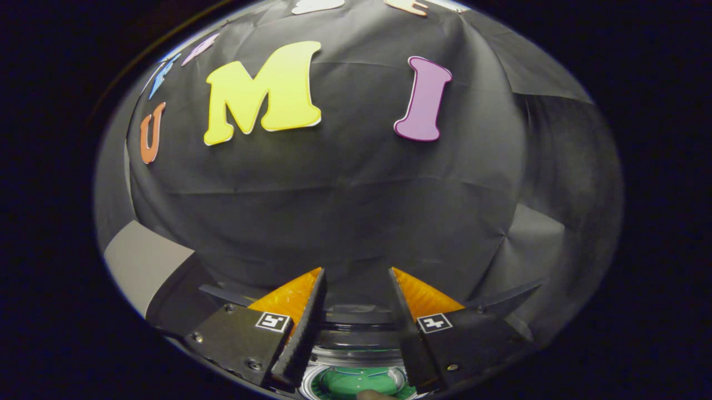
The depth of the booth located at (344, 200) is 455 mm.
Looking through the camera, the surface at (344, 99) is about 335 mm away.
Looking through the camera, the surface at (441, 214) is about 483 mm away.
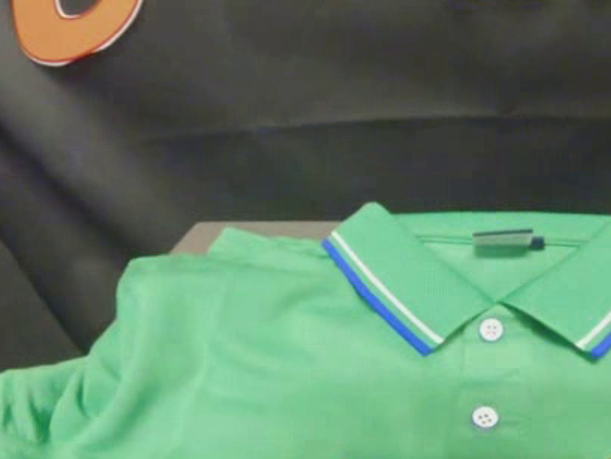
The depth of the surface at (112, 178) is 702 mm.
Looking through the camera, the surface at (241, 0) is about 499 mm away.
Looking through the camera, the surface at (338, 172) is about 606 mm away.
